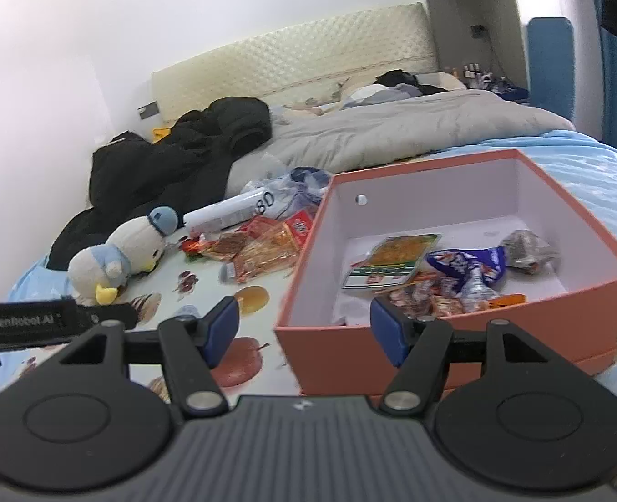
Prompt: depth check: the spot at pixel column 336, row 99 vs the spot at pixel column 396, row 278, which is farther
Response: the spot at pixel column 336, row 99

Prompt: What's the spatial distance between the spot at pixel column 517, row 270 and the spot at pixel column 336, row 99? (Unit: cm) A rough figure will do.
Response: roughly 171 centimeters

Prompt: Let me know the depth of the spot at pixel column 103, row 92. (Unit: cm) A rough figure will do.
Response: roughly 189 centimeters

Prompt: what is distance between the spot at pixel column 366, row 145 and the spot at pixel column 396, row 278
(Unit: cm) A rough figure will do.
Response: roughly 51 centimeters

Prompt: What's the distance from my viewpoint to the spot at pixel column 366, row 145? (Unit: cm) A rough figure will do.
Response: roughly 81 centimeters

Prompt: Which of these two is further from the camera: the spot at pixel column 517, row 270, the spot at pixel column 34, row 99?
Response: the spot at pixel column 34, row 99

